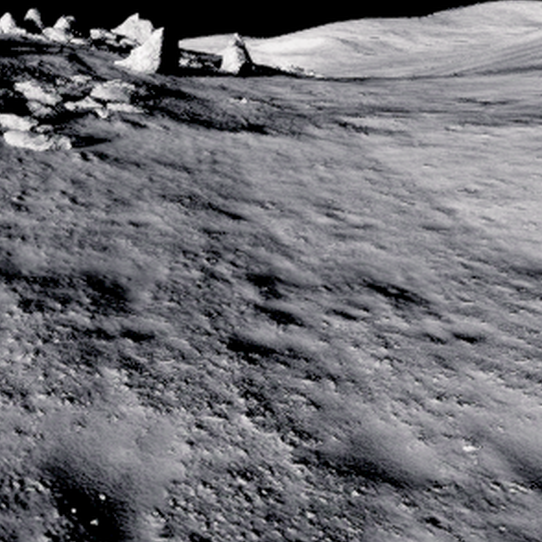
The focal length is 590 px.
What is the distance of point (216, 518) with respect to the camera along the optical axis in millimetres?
4639

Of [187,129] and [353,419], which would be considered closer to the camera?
[353,419]

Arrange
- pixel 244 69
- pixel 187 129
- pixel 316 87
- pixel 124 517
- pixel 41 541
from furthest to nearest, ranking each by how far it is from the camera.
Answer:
1. pixel 244 69
2. pixel 316 87
3. pixel 187 129
4. pixel 124 517
5. pixel 41 541

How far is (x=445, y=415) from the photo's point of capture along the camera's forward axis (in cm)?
640

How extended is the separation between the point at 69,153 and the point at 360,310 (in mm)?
9505

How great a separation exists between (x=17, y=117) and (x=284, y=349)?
42.0 feet

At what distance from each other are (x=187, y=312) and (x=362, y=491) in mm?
3535

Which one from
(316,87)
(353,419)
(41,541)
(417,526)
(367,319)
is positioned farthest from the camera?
(316,87)

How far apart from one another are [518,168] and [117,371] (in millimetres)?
11543

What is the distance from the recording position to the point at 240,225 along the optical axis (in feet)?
37.2

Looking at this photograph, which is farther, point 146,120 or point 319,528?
point 146,120

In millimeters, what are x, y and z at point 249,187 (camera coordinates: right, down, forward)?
(-561, -1881, 13749)

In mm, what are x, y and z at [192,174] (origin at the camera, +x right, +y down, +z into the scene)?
(-1930, -2291, 14193)

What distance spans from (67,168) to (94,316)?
7204 mm

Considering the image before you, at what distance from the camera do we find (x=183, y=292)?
842cm

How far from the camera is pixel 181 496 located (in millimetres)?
4800

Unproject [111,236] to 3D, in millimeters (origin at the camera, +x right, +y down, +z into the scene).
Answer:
(-2821, -602, 10126)

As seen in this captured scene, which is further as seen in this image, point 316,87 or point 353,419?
point 316,87

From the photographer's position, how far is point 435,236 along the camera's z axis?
11.3 m

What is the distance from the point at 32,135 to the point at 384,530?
13518mm

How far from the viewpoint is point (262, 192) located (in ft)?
44.0

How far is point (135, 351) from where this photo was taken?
677cm

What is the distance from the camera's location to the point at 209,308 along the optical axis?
316 inches
